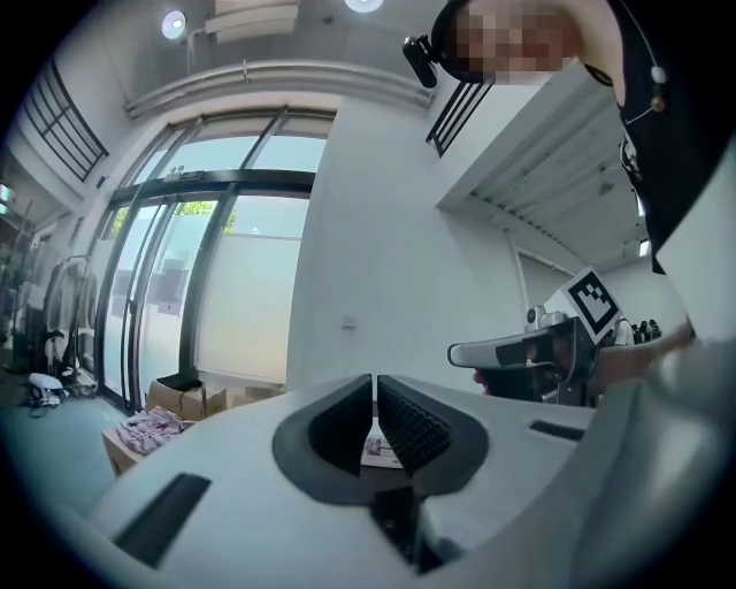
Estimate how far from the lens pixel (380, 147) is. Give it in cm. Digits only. 161.8
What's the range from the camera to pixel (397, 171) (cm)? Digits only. 156.6
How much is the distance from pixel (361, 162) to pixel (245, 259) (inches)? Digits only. 56.6
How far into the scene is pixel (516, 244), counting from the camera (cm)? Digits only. 190.4
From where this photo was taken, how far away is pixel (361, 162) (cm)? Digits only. 148.5
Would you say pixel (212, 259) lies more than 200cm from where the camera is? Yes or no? no
